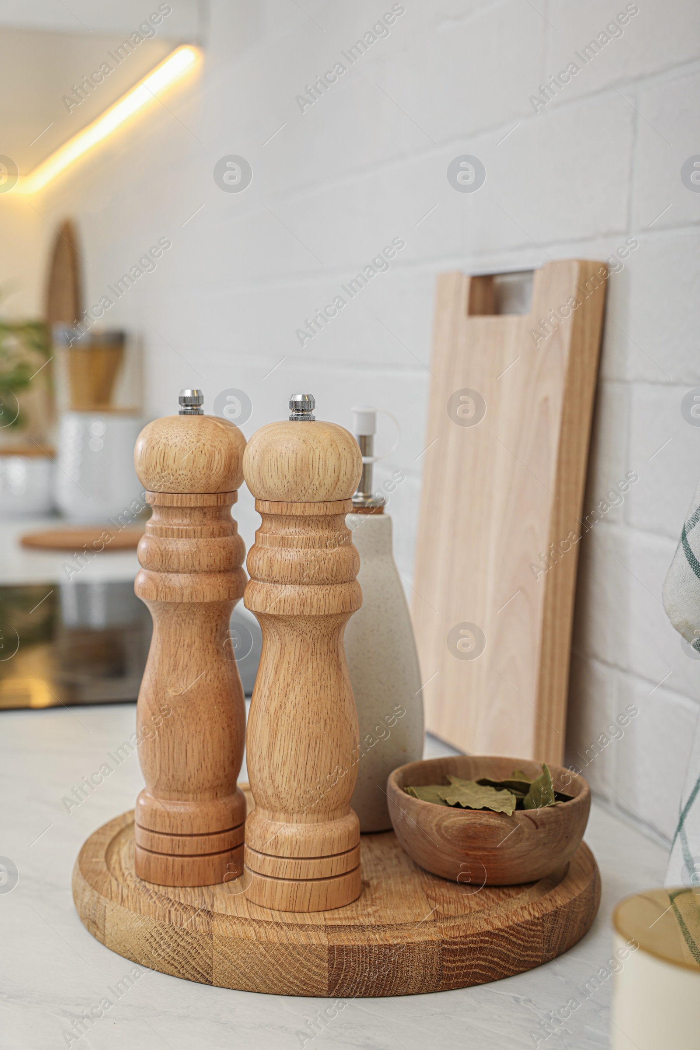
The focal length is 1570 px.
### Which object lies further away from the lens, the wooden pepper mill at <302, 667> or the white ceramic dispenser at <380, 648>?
the white ceramic dispenser

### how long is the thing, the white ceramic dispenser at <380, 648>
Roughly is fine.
8 inches

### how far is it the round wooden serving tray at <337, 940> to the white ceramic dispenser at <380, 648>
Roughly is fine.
6 inches

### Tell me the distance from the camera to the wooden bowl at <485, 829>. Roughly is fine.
26 inches

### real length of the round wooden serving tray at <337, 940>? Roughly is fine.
8 inches

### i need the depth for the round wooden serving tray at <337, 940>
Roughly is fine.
25 inches

